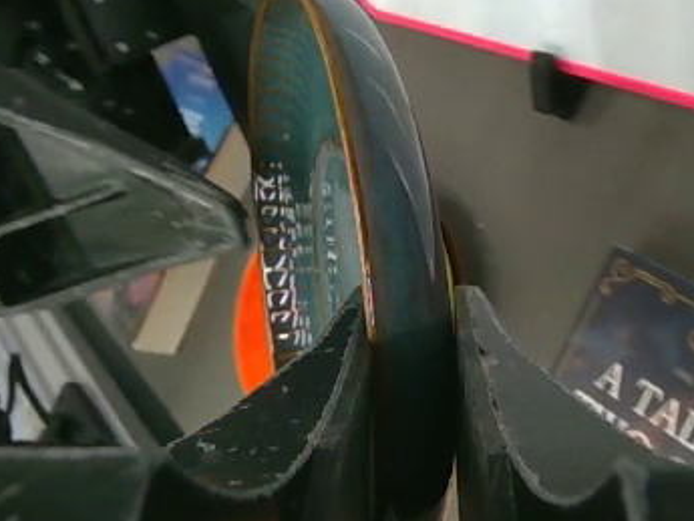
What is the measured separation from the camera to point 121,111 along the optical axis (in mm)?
283

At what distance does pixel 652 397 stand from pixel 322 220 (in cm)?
17.4

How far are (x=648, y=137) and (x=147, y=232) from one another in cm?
24.5

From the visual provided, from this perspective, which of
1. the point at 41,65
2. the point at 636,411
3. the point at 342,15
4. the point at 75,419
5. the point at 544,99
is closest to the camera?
the point at 342,15

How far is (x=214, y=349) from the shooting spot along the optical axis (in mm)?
565

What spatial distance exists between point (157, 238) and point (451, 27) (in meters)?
0.270

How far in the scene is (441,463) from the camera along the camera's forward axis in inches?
4.61

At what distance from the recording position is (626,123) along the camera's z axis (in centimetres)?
36.4

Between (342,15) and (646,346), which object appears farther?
(646,346)

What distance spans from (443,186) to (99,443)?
0.347 metres

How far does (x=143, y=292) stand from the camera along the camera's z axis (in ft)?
1.952

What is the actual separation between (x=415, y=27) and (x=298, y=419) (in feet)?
1.314

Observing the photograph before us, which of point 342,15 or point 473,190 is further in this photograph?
point 473,190

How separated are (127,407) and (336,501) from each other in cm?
58.5

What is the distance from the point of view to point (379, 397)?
11.2 centimetres

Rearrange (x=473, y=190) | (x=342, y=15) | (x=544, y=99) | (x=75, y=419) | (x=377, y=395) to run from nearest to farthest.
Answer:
(x=377, y=395)
(x=342, y=15)
(x=544, y=99)
(x=473, y=190)
(x=75, y=419)

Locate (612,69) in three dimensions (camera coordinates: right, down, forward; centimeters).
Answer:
(12.0, -8.6, 34.1)

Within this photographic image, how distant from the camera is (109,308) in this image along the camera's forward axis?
24.91 inches

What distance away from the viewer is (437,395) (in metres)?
0.115

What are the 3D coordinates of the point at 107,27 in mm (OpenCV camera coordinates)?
(-80, -79, 270)

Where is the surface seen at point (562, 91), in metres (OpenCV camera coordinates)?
(0.106, -0.083, 0.374)

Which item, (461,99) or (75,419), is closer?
(461,99)

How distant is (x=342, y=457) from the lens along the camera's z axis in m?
0.078
